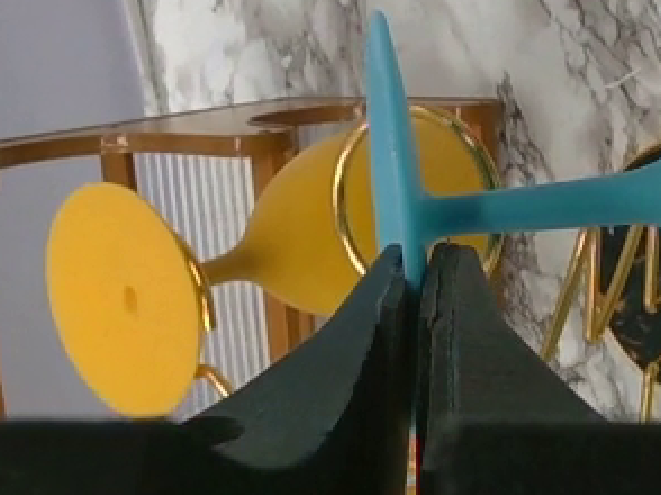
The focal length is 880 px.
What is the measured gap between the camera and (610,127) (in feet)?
1.584

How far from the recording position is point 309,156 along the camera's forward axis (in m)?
0.355

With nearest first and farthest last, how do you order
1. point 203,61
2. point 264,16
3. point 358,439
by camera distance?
point 358,439 → point 264,16 → point 203,61

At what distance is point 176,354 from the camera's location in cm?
27.5

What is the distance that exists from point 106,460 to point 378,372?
62mm

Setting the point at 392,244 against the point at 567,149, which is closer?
the point at 392,244

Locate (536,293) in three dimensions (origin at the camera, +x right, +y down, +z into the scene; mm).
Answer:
(128, 29, 545)

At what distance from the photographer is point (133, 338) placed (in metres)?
0.289

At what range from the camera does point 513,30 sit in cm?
51.0

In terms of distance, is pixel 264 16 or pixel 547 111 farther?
pixel 264 16

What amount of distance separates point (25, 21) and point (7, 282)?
200mm

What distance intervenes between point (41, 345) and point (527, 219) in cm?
62.4

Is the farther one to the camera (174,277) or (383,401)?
(174,277)

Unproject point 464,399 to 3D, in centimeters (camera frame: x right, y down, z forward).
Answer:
(1.3, 1.4, 8.4)

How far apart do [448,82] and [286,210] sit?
249 mm

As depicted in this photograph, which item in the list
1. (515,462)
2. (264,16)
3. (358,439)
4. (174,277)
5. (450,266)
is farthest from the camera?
(264,16)

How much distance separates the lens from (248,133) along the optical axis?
446mm

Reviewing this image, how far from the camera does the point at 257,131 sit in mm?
452

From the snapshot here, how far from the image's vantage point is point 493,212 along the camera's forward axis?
14.3 cm

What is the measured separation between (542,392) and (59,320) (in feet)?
0.835

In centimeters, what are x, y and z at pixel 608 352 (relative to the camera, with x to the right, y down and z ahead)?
(16.6, 6.3, 52.0)

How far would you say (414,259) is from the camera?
133mm

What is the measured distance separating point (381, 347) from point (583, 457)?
0.069m
